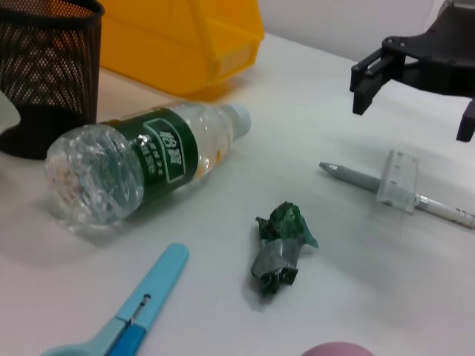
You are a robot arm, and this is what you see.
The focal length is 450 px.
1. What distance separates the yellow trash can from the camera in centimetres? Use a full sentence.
The depth of the yellow trash can is 45.3 cm.
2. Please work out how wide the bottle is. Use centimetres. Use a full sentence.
A gripper closing on the bottle needs an opening of about 5.3 cm.
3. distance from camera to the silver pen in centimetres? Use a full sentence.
The distance from the camera to the silver pen comes out to 40.3 cm.
